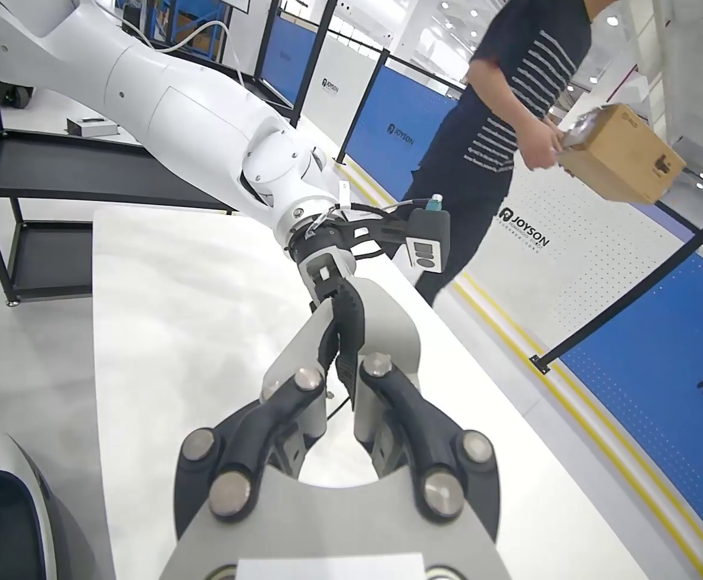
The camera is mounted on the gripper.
nearer item, the point at <394, 394> vs the point at <301, 38>:
point at <394, 394>
depth to the point at <390, 151> (cm):
197
the point at <94, 456> depth from viewpoint (cm):
59
camera proximity the point at <147, 549> vs the point at <365, 373>:
point at <365, 373>
